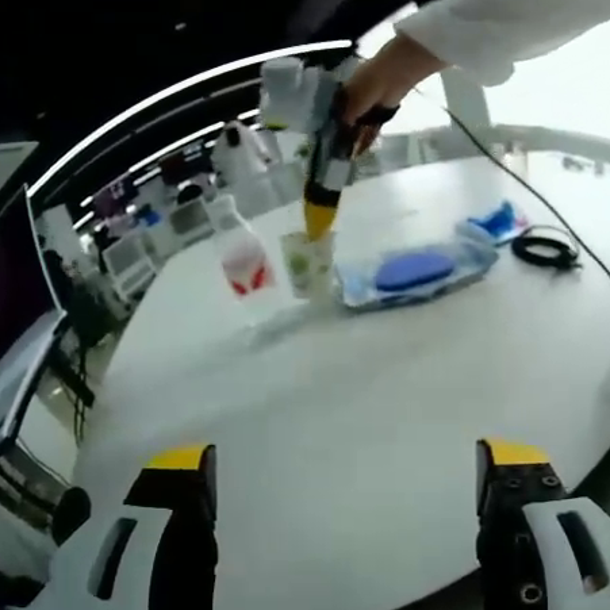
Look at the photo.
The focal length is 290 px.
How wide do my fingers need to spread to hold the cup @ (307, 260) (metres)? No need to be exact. 0.06 m, roughly.
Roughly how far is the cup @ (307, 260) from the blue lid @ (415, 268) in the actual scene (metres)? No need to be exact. It comes to 0.15 m.
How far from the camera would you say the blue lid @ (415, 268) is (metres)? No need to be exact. Close to 0.38 m.
